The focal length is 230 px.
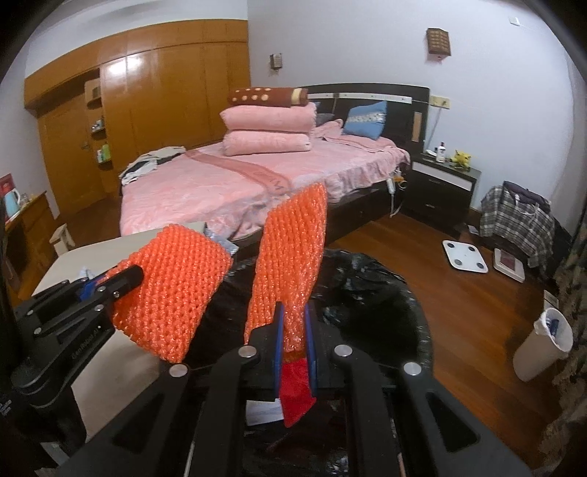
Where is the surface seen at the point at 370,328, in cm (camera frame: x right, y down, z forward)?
(11.3, 11.5, 30.7)

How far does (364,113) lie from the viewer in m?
1.595

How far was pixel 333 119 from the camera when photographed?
2007 mm

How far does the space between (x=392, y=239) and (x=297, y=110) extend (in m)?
1.006

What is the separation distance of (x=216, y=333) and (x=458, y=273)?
126.4 centimetres

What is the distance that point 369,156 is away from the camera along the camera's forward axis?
1.325 metres

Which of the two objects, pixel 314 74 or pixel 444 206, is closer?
pixel 444 206

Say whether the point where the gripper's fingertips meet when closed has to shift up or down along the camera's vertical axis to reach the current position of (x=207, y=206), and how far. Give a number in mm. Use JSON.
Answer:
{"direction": "up", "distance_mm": 203}

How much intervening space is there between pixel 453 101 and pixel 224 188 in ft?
5.838

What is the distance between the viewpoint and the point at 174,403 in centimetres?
4.9

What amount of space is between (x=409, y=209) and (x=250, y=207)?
125.3cm

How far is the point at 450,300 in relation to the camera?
2.900 ft

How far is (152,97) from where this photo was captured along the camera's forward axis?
2.103m

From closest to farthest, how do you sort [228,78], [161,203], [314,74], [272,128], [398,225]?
[161,203] < [272,128] < [398,225] < [314,74] < [228,78]

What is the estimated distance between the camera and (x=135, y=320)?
0.479 ft

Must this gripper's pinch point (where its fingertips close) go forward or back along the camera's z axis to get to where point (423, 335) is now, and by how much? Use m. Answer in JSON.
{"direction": "forward", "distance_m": 0.089}

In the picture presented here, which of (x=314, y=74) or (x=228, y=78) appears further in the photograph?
(x=228, y=78)

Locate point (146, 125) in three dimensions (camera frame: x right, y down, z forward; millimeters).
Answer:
(-2047, -1738, 2280)

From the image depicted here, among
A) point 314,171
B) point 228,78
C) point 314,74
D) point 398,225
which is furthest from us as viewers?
point 228,78

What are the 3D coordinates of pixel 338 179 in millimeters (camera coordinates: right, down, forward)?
(237, -373, 1137)

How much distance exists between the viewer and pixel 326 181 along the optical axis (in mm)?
1089

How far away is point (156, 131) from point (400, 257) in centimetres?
331.6

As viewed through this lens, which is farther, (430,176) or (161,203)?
(430,176)

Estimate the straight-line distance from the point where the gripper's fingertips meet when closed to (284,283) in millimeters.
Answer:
21

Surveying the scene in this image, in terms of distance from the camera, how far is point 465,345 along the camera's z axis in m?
0.677

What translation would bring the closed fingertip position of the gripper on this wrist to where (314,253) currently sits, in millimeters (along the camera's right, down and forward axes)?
(12, -34, 17)

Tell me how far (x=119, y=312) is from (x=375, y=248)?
50.63 inches
